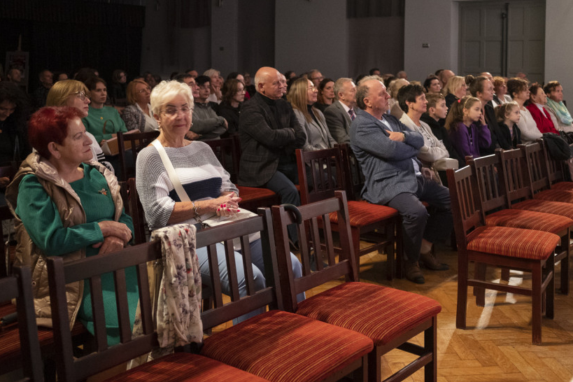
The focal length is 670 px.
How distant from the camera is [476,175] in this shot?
370 cm

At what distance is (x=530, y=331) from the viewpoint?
3426 mm

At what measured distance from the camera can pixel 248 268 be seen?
2.26 metres

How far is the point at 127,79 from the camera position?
1463cm

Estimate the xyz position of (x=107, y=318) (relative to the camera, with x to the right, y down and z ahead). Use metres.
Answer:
(-0.59, 0.42, 2.21)

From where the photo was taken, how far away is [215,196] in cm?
299

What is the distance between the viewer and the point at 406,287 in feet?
13.5

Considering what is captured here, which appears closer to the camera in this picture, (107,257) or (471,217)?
(107,257)

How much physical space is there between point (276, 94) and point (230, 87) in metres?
1.96

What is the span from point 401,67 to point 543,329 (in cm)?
943

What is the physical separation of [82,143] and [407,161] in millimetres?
2479

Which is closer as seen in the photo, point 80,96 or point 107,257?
point 107,257

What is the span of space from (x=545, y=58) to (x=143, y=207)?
9616 millimetres

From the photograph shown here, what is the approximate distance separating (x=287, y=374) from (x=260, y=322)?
375 mm

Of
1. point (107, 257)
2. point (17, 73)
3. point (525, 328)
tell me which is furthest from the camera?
point (17, 73)

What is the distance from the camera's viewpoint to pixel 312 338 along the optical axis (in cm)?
210

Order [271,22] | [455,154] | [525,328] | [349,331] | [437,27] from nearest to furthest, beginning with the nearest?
[349,331] → [525,328] → [455,154] → [437,27] → [271,22]

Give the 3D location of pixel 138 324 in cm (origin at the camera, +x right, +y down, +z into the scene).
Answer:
(-45, 41, 204)

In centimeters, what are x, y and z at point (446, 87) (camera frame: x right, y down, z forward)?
(161, -104, 679)

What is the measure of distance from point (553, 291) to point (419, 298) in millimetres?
1384

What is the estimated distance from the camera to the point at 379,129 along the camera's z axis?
14.1ft

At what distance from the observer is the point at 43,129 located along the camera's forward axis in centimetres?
235
